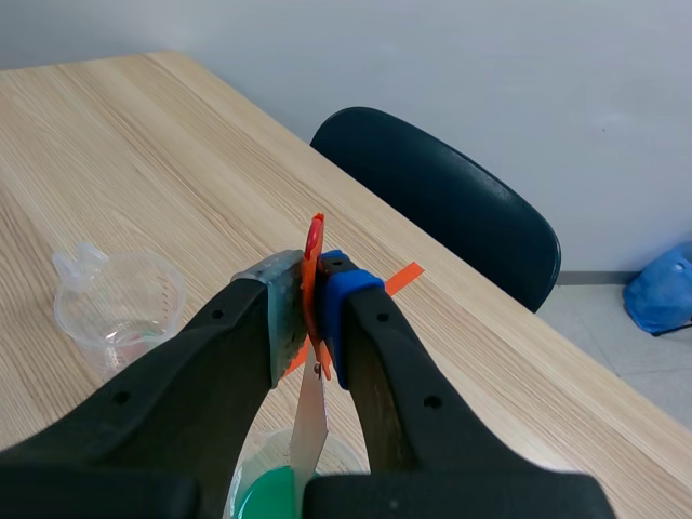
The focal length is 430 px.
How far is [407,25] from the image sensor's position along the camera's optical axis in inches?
33.60

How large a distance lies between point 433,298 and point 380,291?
0.429 meters

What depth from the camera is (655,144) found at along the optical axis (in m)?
1.212

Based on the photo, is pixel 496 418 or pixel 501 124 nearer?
pixel 496 418

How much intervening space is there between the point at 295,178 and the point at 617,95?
933mm

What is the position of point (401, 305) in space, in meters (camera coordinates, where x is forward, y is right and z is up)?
(0.501, 0.058, -0.057)

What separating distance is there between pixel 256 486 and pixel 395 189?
458 millimetres

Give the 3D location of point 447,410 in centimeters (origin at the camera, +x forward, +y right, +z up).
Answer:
(6.4, 1.4, -2.3)

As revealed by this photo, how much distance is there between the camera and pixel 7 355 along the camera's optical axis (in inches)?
14.19

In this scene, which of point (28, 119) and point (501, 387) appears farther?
point (28, 119)

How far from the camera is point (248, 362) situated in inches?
3.71

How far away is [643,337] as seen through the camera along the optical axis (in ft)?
5.266

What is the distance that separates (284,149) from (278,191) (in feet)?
0.349

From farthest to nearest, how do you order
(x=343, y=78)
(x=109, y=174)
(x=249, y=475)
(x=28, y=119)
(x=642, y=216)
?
(x=642, y=216)
(x=343, y=78)
(x=28, y=119)
(x=109, y=174)
(x=249, y=475)

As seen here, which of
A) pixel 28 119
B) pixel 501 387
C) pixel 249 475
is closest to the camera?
pixel 249 475

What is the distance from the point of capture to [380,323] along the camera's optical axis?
87mm

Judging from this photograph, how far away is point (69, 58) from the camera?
779 millimetres

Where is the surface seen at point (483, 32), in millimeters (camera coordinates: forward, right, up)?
(890, 279, 476)

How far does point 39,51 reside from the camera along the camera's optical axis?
76.0cm

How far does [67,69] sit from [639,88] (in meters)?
1.262

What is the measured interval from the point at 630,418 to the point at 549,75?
2.700ft

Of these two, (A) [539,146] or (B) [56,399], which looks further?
(A) [539,146]

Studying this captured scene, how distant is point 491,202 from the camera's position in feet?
1.955
